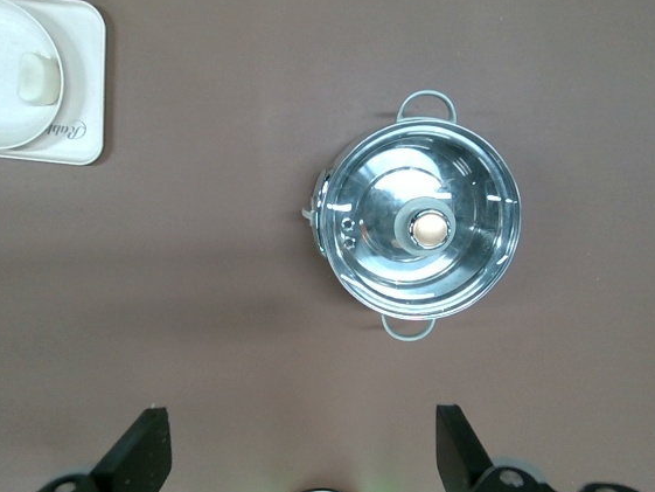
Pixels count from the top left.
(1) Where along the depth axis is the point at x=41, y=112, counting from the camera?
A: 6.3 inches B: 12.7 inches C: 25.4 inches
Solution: C
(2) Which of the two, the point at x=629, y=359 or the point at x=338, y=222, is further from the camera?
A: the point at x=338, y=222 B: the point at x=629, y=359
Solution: B
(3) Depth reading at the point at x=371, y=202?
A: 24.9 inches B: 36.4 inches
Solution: A
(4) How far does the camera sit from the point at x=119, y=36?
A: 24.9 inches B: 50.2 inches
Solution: A
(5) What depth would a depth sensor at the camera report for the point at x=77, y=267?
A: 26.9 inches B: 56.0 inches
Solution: A
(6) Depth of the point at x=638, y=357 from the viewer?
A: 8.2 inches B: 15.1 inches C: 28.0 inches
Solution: C
